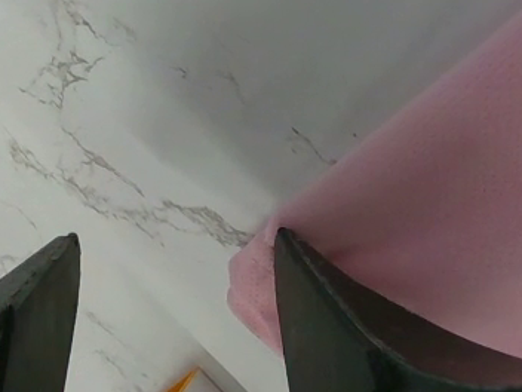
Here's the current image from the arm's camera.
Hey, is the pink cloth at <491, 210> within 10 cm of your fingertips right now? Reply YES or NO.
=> YES
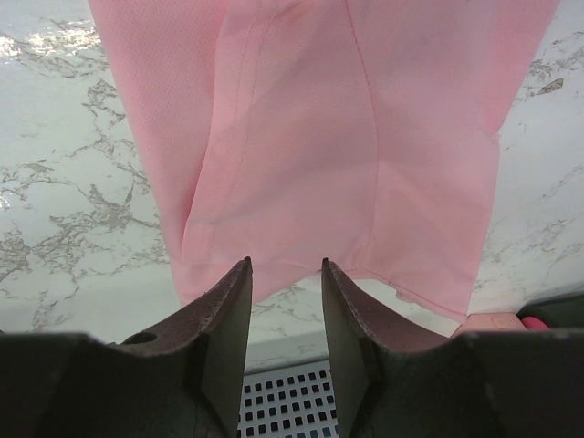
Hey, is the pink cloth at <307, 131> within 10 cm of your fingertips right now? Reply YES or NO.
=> YES
